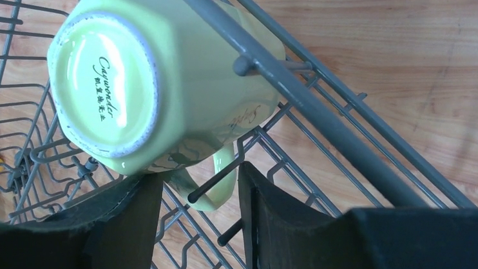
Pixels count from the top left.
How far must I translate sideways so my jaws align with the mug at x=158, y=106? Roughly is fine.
1 cm left
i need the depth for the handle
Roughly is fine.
16 cm
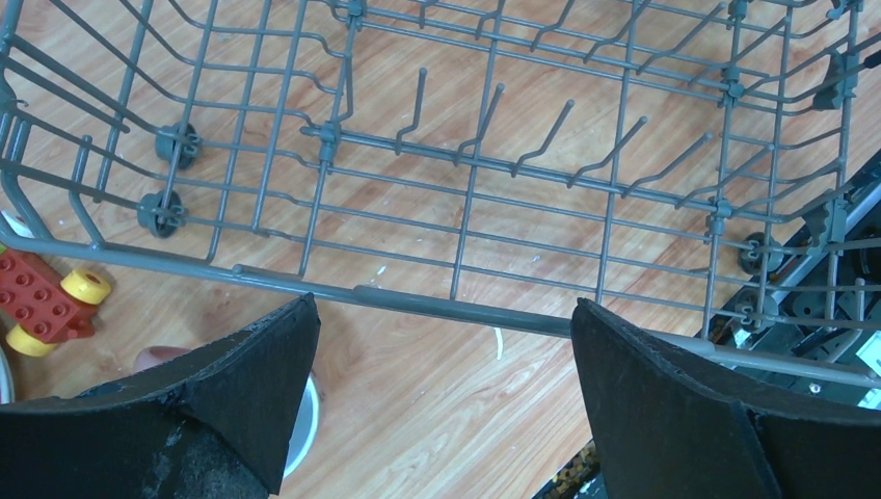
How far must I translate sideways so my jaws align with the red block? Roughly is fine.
27 cm left
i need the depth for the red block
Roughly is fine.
30 cm
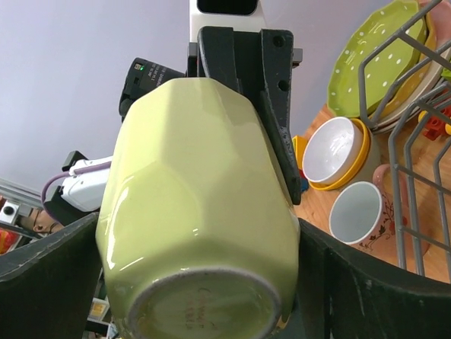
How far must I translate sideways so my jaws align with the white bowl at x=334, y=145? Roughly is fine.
20 cm right
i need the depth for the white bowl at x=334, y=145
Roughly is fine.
51 cm
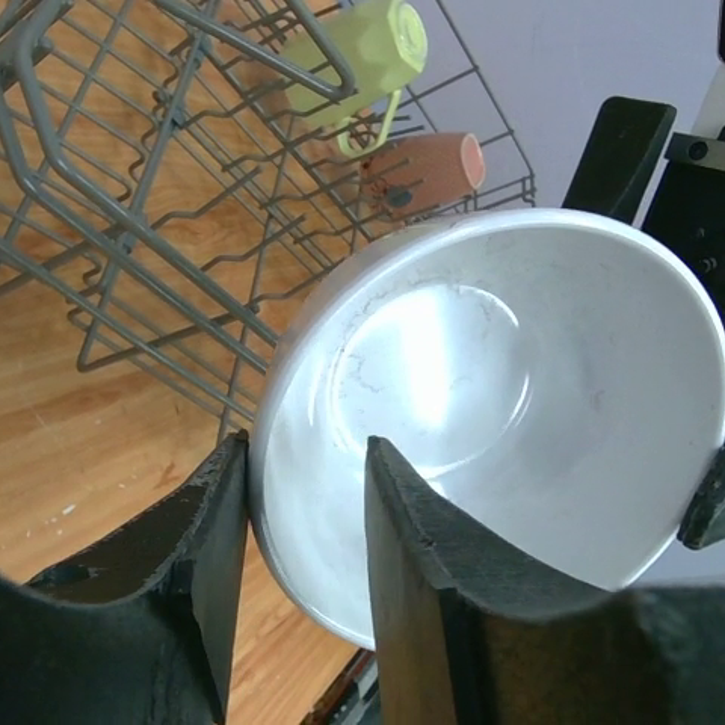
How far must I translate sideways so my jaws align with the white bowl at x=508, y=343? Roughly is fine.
5 cm right
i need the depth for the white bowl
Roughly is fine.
17 cm
